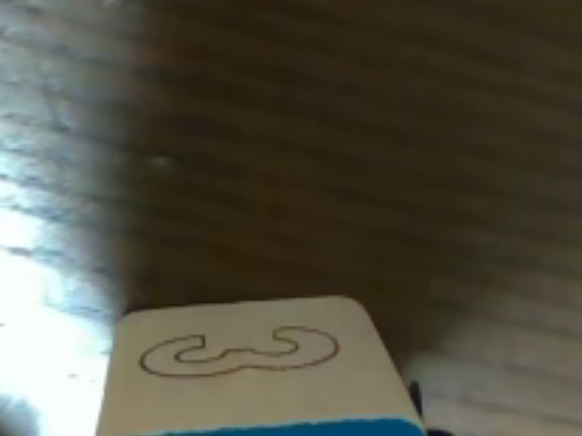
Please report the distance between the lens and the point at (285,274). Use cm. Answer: 10.7
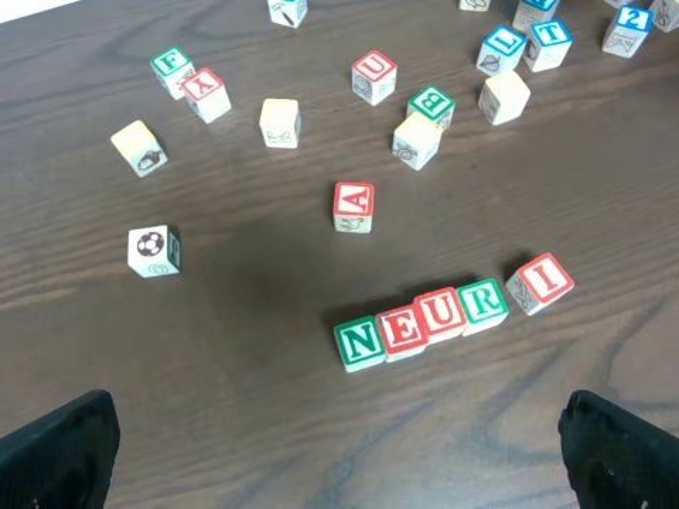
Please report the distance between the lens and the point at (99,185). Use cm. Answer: 40.6
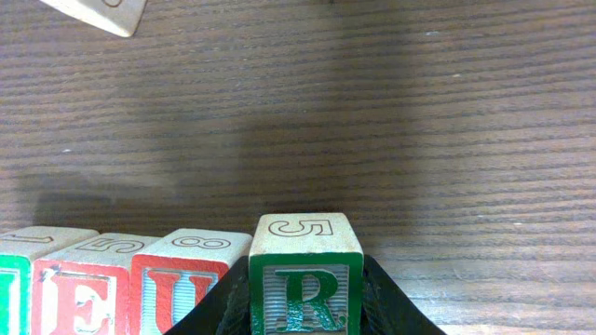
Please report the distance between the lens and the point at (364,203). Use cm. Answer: 11.2
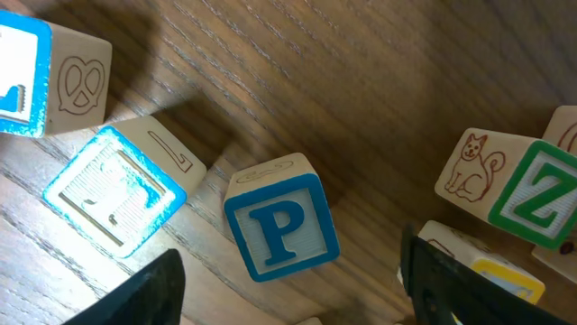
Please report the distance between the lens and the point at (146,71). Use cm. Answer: 10.3
